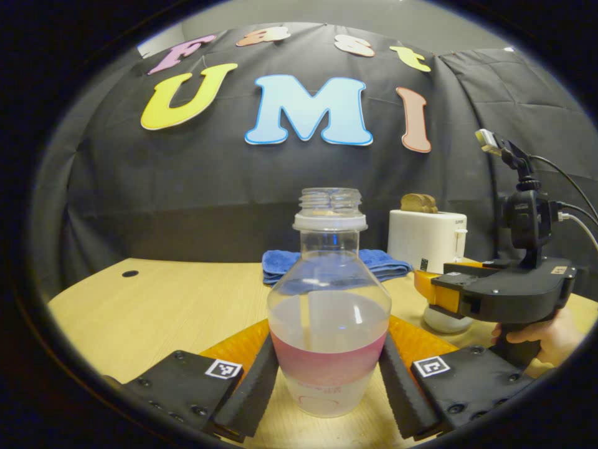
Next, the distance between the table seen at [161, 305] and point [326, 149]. Around 24 in.
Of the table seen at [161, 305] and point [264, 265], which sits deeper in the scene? Point [264, 265], it's more distant.
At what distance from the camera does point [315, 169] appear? Depth: 21 in.
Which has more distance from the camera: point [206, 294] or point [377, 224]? It would be point [377, 224].
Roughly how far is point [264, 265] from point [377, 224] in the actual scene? ~14 in
